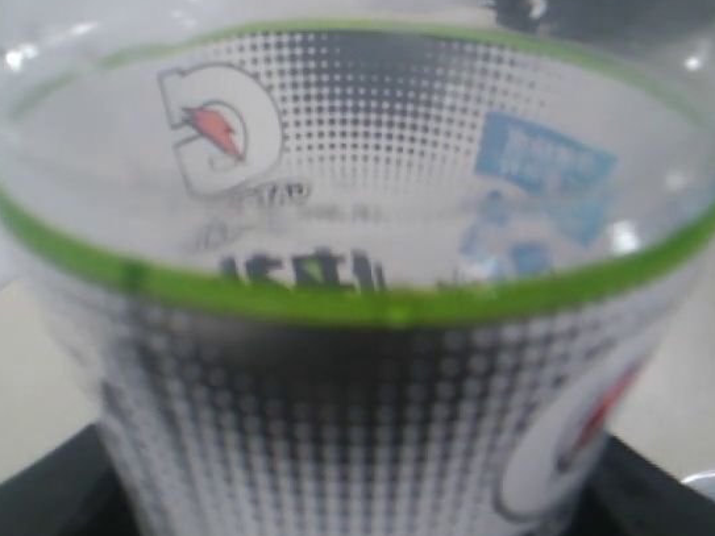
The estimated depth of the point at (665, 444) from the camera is 199 millimetres.
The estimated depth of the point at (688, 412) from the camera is 207 millimetres.
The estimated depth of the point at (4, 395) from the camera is 275 millimetres.
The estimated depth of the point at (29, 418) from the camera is 259 millimetres.
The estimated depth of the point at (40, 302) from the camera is 336 millimetres.
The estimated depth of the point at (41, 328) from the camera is 314 millimetres.
